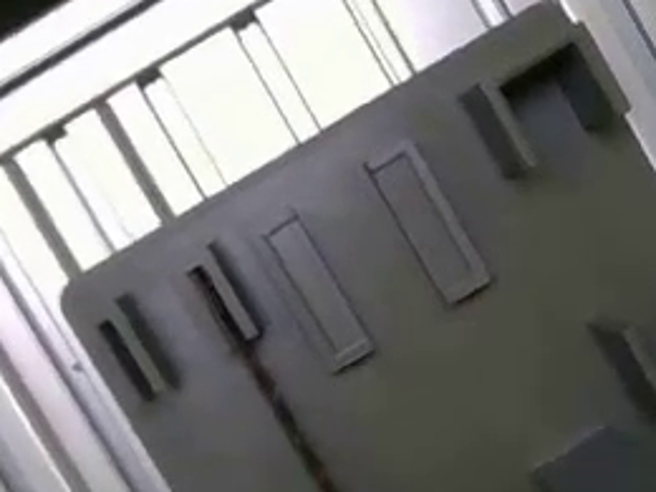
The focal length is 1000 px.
what is distance of pixel <165, 198> to the camera
Answer in meters. Just the number.
0.360

what is distance of pixel <152, 36> to the camera
Answer in meters. Just the number.
0.360

what is distance of pixel <39, 276> to the camera
Answer in meters. Just the number.
0.359

what is distance of pixel <233, 1> to the camera
Answer in meters. Just the number.
0.360

what is distance of pixel <500, 445> to the camera
Answer in meters. Just the number.
0.356

what is distance of pixel <531, 18> to the camera
Answer in meters. Just the number.
0.359

What depth would a depth sensor at the camera report for pixel <334, 205>, in meters? Just the number.
0.353

